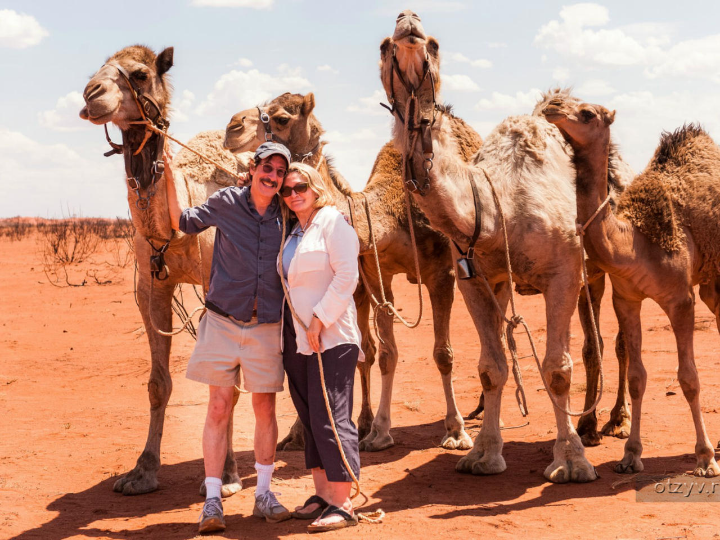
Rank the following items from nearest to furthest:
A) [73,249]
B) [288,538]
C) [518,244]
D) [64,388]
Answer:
[288,538], [518,244], [64,388], [73,249]

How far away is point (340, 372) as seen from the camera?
490 centimetres

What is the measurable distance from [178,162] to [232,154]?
612 millimetres

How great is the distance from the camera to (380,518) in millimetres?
5071

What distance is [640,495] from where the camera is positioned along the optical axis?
5586 mm

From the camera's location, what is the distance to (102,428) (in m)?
8.20

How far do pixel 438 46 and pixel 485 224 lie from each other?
52.5 inches

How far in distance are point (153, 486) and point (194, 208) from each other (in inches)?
91.6

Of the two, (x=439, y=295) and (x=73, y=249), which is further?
(x=73, y=249)

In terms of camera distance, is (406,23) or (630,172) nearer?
(406,23)

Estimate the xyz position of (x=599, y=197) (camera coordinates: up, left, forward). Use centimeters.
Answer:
(54, -176, 574)

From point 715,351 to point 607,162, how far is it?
689 centimetres

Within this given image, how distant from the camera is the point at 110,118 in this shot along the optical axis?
197 inches

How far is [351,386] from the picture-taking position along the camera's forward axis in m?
5.09

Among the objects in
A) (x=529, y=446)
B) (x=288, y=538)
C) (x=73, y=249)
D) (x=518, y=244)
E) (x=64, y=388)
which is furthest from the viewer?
(x=73, y=249)

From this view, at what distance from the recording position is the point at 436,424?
331 inches

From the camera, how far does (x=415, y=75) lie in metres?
5.33

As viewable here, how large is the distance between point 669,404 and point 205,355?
19.4 feet

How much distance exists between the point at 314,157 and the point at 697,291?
47.3 feet

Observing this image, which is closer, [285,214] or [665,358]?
[285,214]

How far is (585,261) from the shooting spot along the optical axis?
6.54 m

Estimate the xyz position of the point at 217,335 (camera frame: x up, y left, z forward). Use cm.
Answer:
(-43, 93, 503)

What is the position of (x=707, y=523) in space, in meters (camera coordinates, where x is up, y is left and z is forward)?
(-1.60, -2.19, 4.95)
